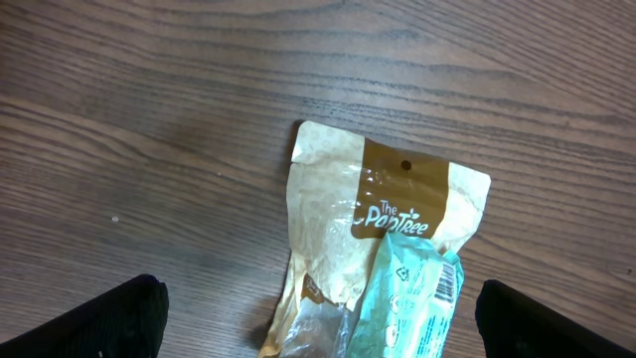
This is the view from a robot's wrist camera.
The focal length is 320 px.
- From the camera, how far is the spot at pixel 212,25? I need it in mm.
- 199 mm
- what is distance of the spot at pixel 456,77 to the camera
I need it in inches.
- 9 in
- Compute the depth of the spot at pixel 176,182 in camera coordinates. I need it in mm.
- 216 mm
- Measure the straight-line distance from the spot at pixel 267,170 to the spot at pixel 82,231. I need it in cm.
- 13 cm
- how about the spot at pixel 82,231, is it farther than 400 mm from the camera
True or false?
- false
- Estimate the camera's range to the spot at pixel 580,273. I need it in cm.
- 28 cm
